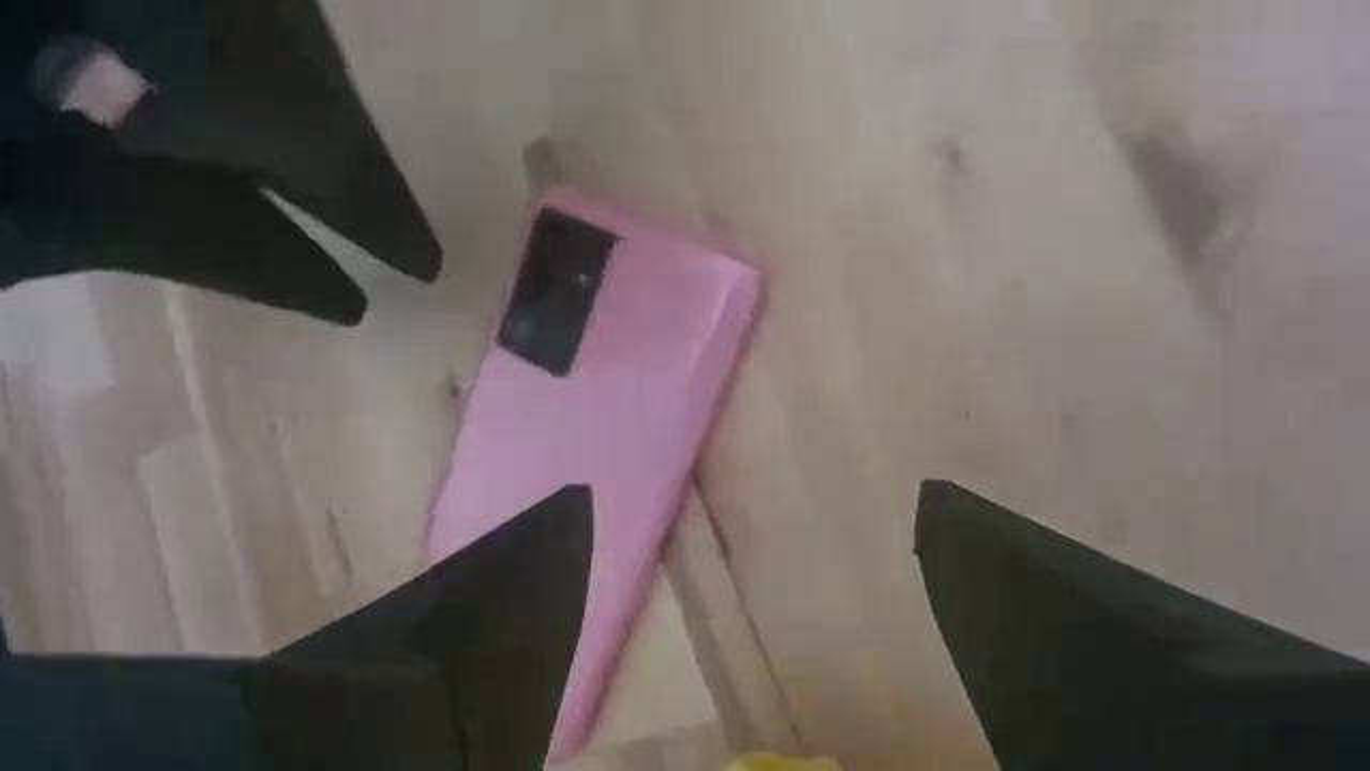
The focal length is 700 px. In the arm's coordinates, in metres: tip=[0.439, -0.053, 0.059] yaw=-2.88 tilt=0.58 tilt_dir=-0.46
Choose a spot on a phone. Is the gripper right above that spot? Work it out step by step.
Phone: pixel (602, 397)
Going straight down, the gripper lands at: (842, 473)
Gap right in the image ≈ -0.063 m
Gap up in the image ≈ 0.018 m
Image right, in the arm's axes = (cos(yaw), sin(yaw)) = (cos(-2.88), sin(-2.88)) = (-0.966, -0.259)
Image up, in the arm's axes = (-sin(yaw), cos(yaw)) = (0.259, -0.966)
Move = gap right * image right + gap up * image up = -0.063 * (-0.966, -0.259) + 0.018 * (0.259, -0.966) = (0.066, -0.001) m
Target = tip + move = (0.439, -0.053) + (0.066, -0.001) = (0.505, -0.054) m
Distance to move = sqrt(0.066^2 + (-0.001)^2) = 0.066 m
Lined up (within 0.02 m)? 0.066 >= 0.02, so no
